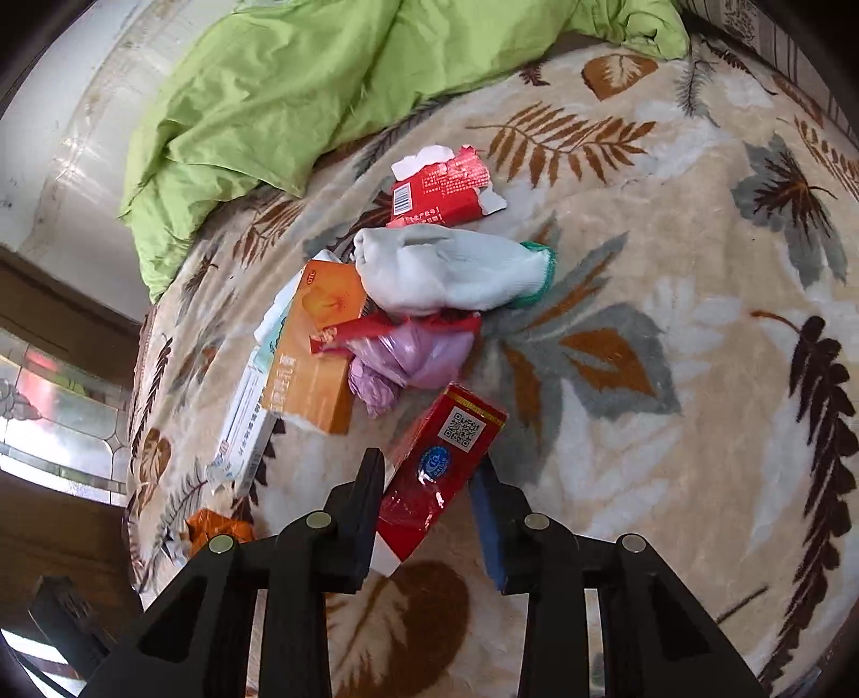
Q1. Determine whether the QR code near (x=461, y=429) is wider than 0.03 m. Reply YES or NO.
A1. NO

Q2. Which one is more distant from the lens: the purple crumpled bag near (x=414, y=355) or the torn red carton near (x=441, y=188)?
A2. The torn red carton, I'd say.

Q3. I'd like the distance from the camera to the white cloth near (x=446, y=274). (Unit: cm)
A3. Roughly 14.8 cm from the viewpoint.

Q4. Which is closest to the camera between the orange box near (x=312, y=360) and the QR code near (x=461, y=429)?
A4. Closer: the QR code

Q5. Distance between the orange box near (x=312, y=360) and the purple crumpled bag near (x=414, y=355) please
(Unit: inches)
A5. About 2.7 in, straight-line.

